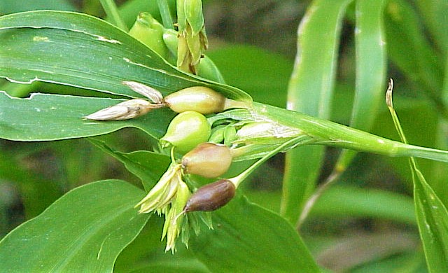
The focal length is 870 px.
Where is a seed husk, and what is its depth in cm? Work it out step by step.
Position in the image: (122, 110)
Opposite edges: (84, 117), (153, 104)
Apparent size = sqrt((153 - 84)^2 + (117 - 104)^2) = 70 px
Real size ≈ 1.2 cm
Distance = focal length * real size / apparent size = 870 * 1.2 / 70 = 14.9 cm
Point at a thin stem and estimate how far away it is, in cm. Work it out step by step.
Position in the image: (267, 157)
Opposite edges: (232, 181), (306, 136)
Apparent size = sqrt((306 - 232)^2 + (181 - 136)^2) = 87 px
Real size ≈ 1.4 cm
Distance = focal length * real size / apparent size = 870 * 1.4 / 87 = 14.0 cm
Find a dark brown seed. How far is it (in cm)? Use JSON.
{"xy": [211, 197], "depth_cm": 13.6}
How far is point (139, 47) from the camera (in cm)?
14.6
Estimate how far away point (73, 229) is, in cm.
15.8
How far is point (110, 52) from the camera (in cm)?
14.8
